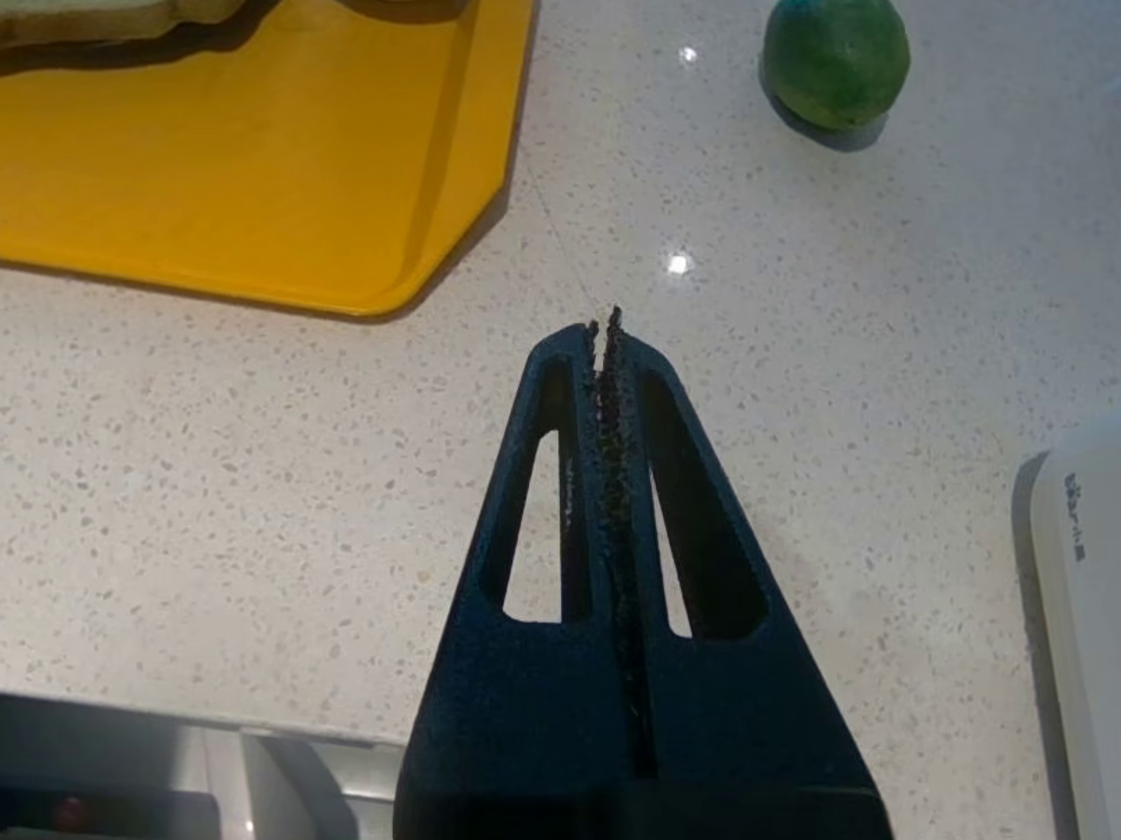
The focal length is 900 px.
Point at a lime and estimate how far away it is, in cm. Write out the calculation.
Pixel: (834, 34)
Opposite edges: (768, 24), (903, 80)
Span in pixels = √((903 - 768)² + (80 - 24)²) = 146 px
True span ≈ 7.1 cm
Depth = focal length · true span / span in pixels = 900 · 7.1 / 146 = 43.8 cm
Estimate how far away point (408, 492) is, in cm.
35.9
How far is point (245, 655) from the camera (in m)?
0.326
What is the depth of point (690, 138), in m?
0.453
